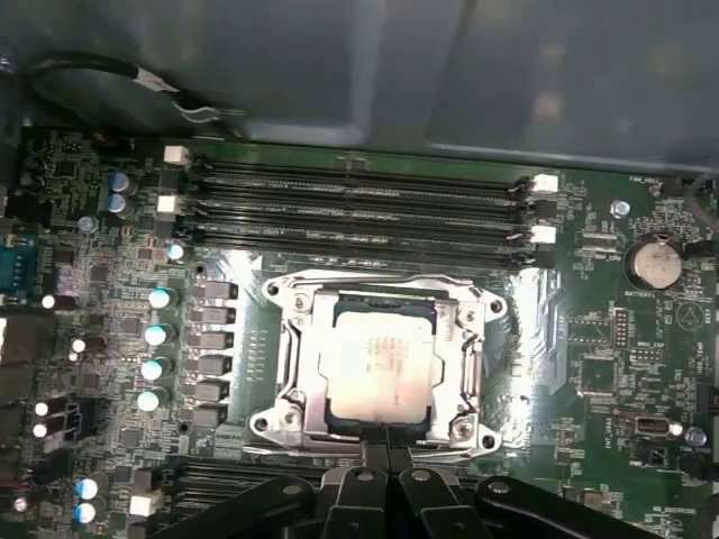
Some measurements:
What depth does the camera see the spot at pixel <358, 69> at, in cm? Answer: 14.3 cm
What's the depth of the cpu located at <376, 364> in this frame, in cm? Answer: 18.3 cm
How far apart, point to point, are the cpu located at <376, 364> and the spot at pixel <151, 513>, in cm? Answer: 10.7 cm
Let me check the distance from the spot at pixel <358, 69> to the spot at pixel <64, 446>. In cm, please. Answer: 18.5 cm
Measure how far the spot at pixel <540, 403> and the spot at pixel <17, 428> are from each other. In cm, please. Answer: 21.8 cm
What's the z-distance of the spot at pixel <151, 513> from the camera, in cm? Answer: 17.3 cm
